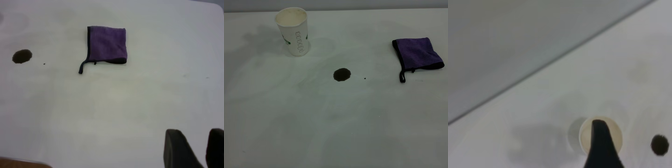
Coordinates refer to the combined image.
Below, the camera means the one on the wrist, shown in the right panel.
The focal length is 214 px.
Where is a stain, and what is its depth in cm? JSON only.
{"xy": [659, 144], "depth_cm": 53.6}
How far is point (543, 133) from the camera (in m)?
0.536
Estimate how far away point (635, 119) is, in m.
0.548
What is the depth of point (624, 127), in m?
0.543
